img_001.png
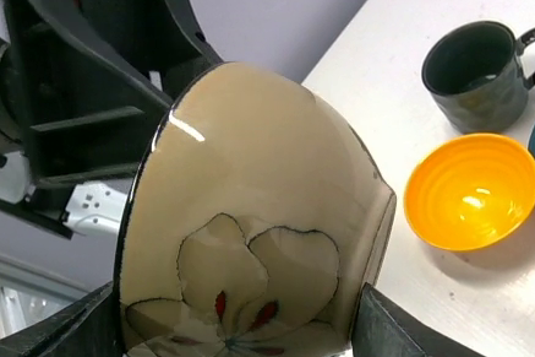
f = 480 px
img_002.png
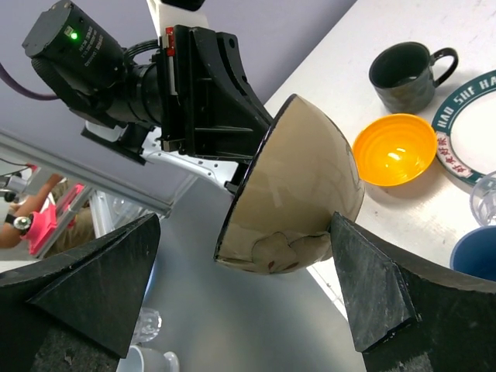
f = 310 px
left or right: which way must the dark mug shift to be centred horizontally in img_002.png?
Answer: left
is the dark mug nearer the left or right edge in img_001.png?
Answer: right
